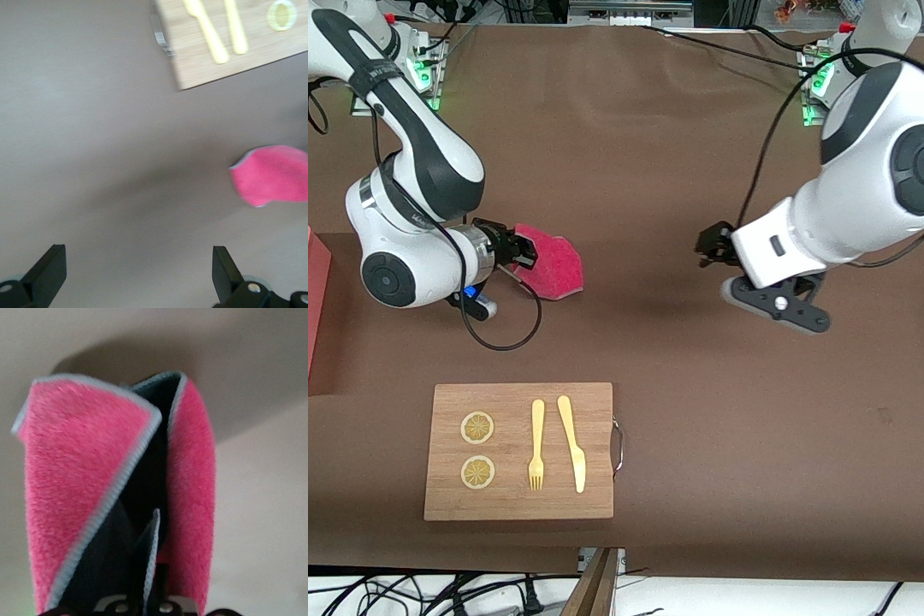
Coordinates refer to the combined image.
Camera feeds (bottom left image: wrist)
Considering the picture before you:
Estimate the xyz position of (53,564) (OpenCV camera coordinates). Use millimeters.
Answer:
(-47, 48, 156)

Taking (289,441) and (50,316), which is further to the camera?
(289,441)

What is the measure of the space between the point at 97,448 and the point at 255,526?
247mm

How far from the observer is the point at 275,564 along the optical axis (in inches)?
16.65

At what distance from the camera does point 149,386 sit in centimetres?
22.9

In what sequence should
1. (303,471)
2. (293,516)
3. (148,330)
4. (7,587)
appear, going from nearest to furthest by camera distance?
1. (148,330)
2. (303,471)
3. (293,516)
4. (7,587)

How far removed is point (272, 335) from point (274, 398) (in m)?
0.05

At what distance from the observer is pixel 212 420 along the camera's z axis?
0.27 metres

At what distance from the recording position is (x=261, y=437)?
27.8 cm

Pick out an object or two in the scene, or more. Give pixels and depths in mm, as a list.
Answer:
- cloth (76, 456): 178 mm

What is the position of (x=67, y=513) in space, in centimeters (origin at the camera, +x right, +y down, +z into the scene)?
(-4.2, 2.5, 16.5)

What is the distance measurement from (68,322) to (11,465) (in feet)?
0.47

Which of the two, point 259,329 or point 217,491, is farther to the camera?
point 217,491

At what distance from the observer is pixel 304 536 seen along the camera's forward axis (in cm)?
38.1

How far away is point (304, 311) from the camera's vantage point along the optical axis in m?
0.21

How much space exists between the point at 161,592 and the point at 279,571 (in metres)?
0.36

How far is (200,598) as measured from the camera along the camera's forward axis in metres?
0.16

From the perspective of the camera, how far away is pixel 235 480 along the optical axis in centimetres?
31.3
